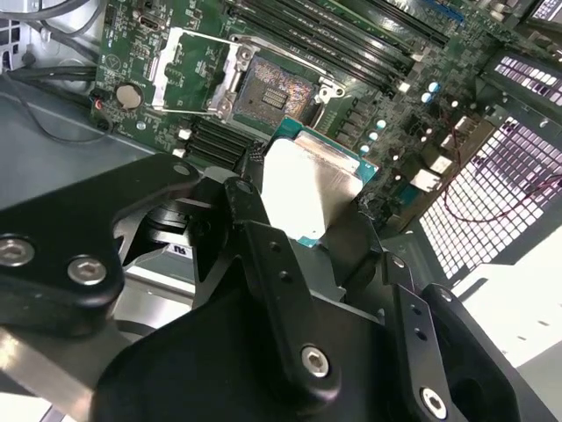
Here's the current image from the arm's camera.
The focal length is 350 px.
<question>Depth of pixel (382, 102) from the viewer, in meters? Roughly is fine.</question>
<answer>About 0.30 meters</answer>
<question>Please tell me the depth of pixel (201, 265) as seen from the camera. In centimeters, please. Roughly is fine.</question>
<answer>About 11 centimeters</answer>
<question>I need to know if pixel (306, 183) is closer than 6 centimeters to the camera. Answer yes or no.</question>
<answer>No</answer>
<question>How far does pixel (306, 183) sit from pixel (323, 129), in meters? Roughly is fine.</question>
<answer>About 0.18 meters</answer>
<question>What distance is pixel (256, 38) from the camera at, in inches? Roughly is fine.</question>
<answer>About 11 inches</answer>
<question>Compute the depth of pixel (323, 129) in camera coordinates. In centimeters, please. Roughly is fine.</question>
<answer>About 31 centimeters</answer>
